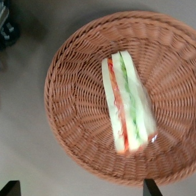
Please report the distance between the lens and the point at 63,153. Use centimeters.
45.6 cm
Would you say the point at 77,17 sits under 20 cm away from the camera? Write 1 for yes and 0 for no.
0
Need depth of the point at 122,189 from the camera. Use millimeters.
449 mm
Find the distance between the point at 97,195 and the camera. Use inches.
18.6 in
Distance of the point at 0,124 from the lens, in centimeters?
47.1 cm
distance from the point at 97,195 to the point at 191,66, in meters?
0.347 m
